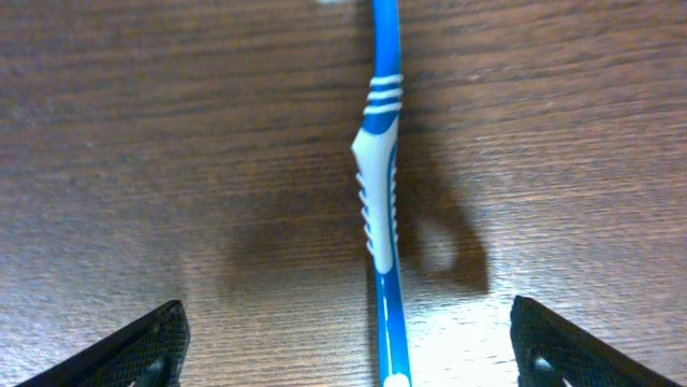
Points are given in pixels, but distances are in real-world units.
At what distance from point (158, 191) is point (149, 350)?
4.6 cm

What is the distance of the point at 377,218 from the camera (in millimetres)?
94

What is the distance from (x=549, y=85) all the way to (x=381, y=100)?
0.051m

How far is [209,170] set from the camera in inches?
4.00

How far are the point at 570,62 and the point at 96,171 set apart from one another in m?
0.141

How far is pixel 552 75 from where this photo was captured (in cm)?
10.0

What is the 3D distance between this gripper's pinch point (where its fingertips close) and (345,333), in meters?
0.017

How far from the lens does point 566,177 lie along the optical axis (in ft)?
0.340

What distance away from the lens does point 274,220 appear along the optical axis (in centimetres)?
10.4

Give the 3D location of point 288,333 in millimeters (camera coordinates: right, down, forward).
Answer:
(-16, 44, 109)

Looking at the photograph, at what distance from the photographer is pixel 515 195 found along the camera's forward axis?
10.4 centimetres

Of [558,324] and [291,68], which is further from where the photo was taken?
[291,68]

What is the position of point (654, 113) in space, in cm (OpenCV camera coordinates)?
(9.2, -2.3, 10.2)

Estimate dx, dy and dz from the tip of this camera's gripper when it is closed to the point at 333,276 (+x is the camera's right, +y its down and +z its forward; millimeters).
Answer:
(-2, -9, 12)

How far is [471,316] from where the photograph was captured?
109 mm

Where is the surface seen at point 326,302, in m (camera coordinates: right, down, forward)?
(-0.004, 0.034, 0.107)

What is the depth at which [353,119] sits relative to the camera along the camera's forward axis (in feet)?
0.329

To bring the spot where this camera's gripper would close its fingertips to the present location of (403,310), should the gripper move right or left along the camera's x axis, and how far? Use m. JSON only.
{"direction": "right", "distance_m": 0.018}

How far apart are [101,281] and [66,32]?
0.072 meters

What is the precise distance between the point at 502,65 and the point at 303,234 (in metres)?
0.076

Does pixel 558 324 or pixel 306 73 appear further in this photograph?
pixel 306 73

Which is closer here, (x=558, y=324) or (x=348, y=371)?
(x=558, y=324)

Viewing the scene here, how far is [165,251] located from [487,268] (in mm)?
98

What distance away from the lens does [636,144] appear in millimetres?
103

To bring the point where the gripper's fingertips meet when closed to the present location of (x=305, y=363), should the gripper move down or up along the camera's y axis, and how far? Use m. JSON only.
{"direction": "down", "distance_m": 0.020}
